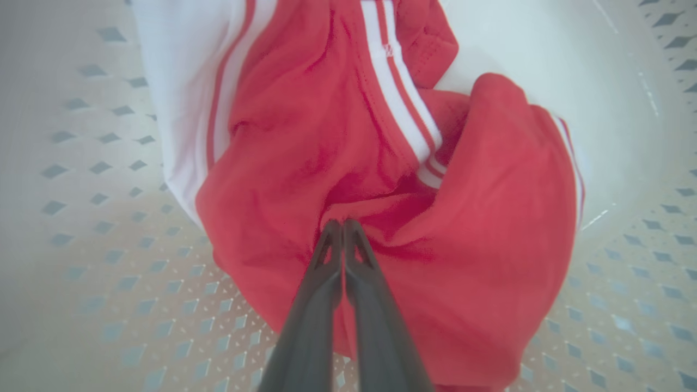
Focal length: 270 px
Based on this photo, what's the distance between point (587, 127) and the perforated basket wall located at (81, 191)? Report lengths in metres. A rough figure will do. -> 0.28 meters
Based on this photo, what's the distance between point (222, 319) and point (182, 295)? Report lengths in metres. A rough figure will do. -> 0.03 meters
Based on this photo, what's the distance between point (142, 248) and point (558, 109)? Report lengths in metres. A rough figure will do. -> 0.27 meters
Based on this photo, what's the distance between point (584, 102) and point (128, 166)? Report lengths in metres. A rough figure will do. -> 0.27 meters
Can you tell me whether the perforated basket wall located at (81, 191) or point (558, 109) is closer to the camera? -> the perforated basket wall located at (81, 191)
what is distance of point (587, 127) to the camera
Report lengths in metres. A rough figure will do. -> 0.16 meters
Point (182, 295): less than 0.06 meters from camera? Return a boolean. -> false
